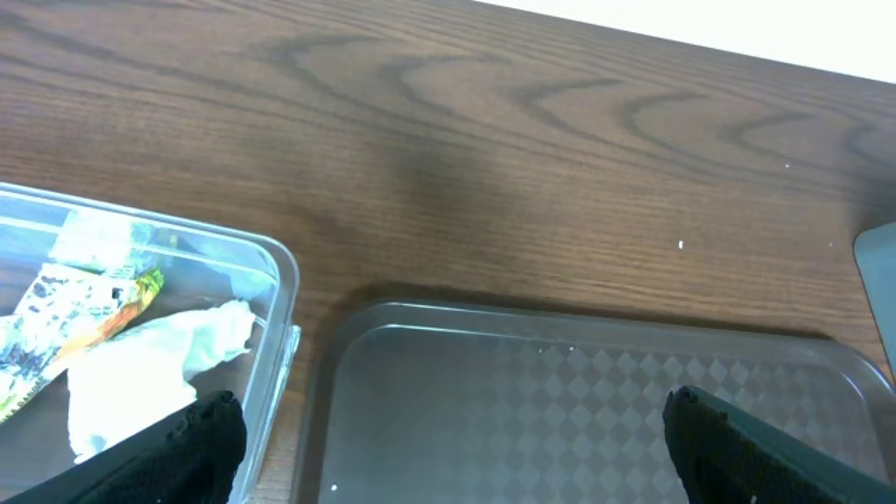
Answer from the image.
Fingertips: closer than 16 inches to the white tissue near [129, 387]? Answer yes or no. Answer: Yes.
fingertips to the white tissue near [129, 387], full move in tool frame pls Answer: Left: 6.4 inches; down: 3.5 inches; forward: 4.1 inches.
